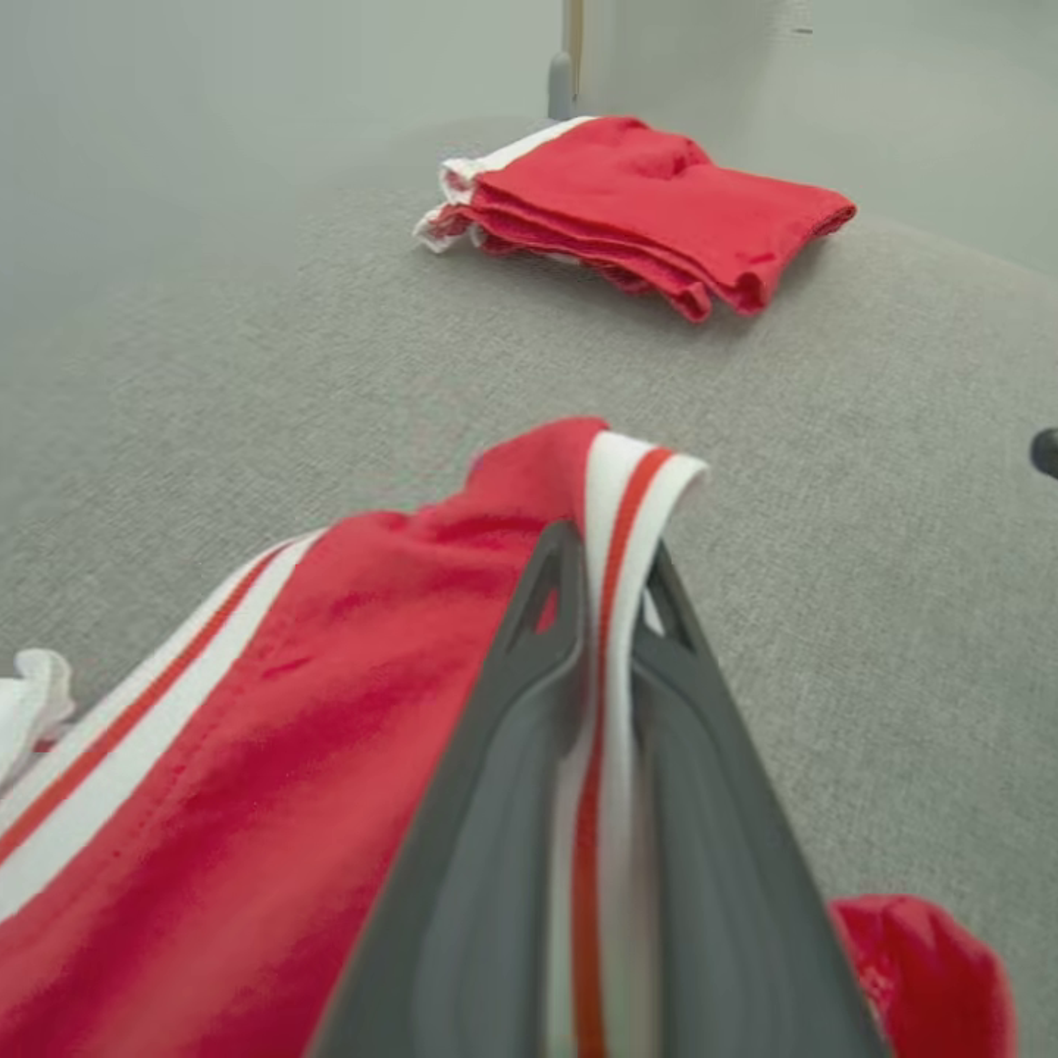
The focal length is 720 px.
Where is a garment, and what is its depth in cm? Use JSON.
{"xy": [600, 193], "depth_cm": 31.9}
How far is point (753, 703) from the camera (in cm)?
20.1
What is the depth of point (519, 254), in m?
0.354
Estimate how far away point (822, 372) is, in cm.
31.0
